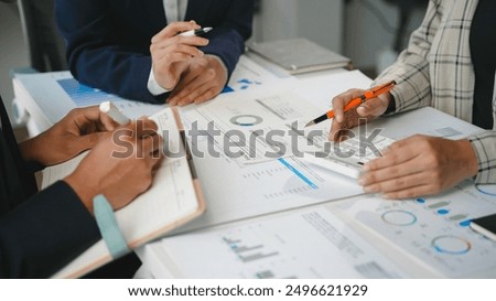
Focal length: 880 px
**Question:** Depth of the orange pen near <356, 101> minus depth of the surface at <8, 258> (cm)?
**Answer:** approx. 23.8 centimetres

**Question:** The spiral notebook near <300, 55>: more than 220 centimetres from the lens or not?
**Answer:** nope

**Question:** depth of the white pen near <114, 113>
Report lengths in cm.
**Answer:** approx. 105.2 centimetres

**Question:** Roughly how far is the white pen near <114, 113> from the orange pen near <356, 101> in the actual scene (cm)?
**Answer:** approx. 31.3 centimetres

**Question:** How far does the surface at <133, 191> lie from the point of view of this shot (cm)?
**Answer:** approx. 94.6 centimetres

**Question:** How far is the surface at <392, 127> from me, looking through this camera (cm)?
**Answer:** approx. 116.7 centimetres

**Question:** How far is the surface at <197, 87> from me, looking through this camera (cm)?
**Answer:** approx. 126.5 centimetres

